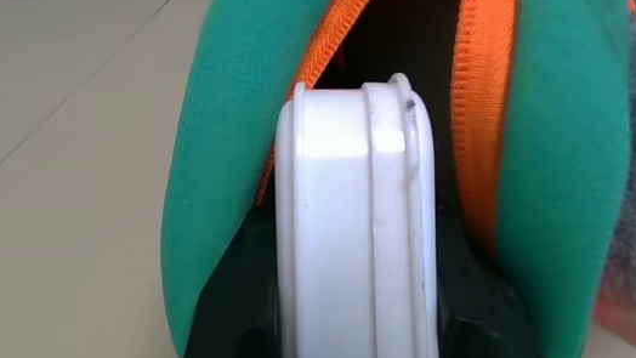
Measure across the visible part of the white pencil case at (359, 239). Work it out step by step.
True span ≈ 2.7 cm
Edges: (277, 242), (435, 238)
Span in the image = sqrt((435 - 277)^2 + (242 - 238)^2) = 158 px
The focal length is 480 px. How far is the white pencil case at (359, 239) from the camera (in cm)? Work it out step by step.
Depth = focal length * true span / span in the image = 480 * 2.7 / 158 = 8.2 cm
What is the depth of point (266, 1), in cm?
9.9
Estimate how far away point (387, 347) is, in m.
0.08
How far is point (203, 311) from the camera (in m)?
0.08
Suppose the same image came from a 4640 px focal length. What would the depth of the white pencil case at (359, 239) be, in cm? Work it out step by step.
Depth = focal length * true span / span in the image = 4640 * 2.7 / 158 = 79.3 cm
